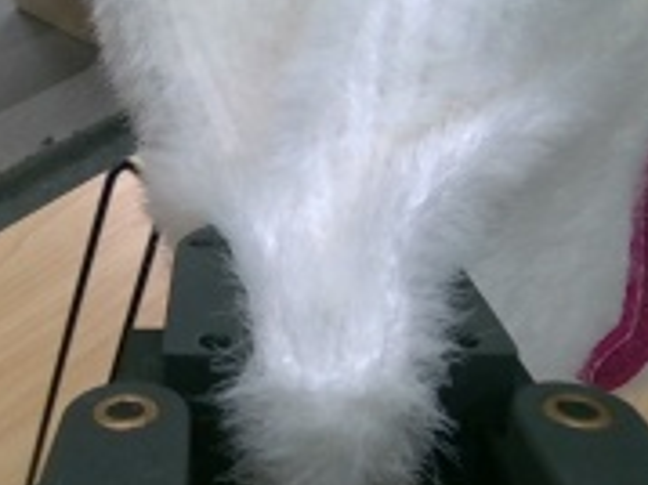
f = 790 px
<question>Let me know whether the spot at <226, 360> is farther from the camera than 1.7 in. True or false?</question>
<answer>True</answer>
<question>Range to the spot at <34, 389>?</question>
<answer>Approx. 15.7 in</answer>
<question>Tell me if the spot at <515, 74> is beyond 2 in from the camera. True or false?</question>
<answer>True</answer>
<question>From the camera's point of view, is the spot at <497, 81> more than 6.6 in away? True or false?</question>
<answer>False</answer>
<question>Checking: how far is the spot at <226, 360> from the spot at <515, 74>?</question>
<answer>Approx. 2.2 in</answer>
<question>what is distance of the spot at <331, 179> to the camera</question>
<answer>Approx. 3.8 in</answer>
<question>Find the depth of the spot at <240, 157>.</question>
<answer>Approx. 4.3 in</answer>
